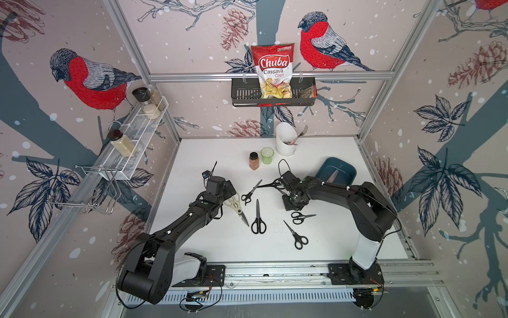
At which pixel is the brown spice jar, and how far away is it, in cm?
(254, 158), 100.8 cm
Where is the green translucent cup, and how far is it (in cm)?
(267, 153), 109.0 cm
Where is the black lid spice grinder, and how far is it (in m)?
(142, 95), 0.787 m
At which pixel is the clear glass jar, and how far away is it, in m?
(155, 96), 0.863 m
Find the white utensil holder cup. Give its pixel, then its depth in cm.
(286, 134), 107.8 cm
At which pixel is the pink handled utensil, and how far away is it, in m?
(305, 130), 1.051 m
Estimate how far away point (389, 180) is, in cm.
102.0
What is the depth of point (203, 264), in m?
0.67
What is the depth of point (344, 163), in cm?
104.1
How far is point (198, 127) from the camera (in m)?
1.23
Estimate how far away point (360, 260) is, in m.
0.62
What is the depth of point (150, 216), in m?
0.96
